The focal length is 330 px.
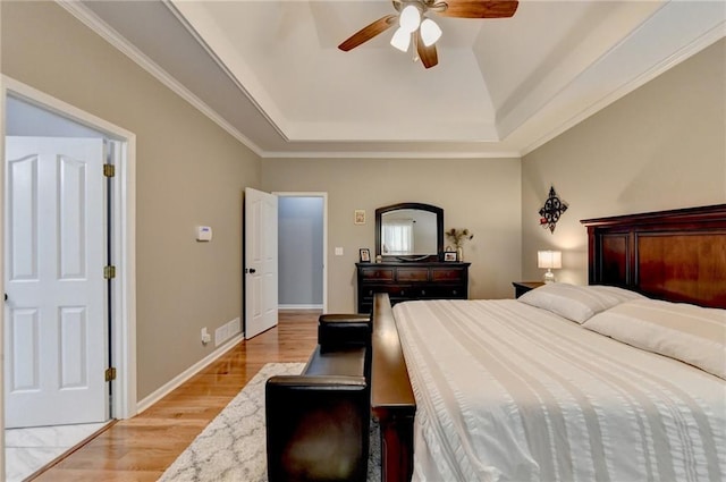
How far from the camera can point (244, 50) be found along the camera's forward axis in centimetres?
295

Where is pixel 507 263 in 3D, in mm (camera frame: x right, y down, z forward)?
(2224, 349, 5016)

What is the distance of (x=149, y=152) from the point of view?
8.48 ft

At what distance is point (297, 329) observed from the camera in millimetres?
4805

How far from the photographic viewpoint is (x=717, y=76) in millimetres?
2066

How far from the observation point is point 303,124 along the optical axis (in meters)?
4.43

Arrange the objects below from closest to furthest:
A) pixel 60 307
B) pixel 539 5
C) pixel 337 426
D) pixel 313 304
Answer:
1. pixel 337 426
2. pixel 60 307
3. pixel 539 5
4. pixel 313 304

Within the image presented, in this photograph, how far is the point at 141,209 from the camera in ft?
8.18

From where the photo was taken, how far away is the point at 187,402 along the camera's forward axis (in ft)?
8.62

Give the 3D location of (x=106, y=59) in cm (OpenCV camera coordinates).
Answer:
(-172, -121, 218)

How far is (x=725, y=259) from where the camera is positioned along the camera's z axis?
1953 mm

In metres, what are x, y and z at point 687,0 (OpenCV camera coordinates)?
(1.82, -1.35, 1.83)

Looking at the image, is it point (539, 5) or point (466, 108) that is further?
point (466, 108)

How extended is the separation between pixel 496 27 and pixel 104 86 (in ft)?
11.0

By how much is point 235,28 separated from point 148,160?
1.28 meters

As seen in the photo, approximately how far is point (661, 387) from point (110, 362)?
315 cm

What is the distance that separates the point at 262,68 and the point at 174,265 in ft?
7.03

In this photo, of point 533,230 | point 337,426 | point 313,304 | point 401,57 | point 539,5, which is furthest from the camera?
point 313,304

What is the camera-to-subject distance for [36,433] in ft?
7.09

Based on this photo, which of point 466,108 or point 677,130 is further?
point 466,108

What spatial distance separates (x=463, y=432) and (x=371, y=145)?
4.13m

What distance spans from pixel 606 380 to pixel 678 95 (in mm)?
2326

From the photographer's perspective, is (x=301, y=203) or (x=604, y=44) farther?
(x=301, y=203)
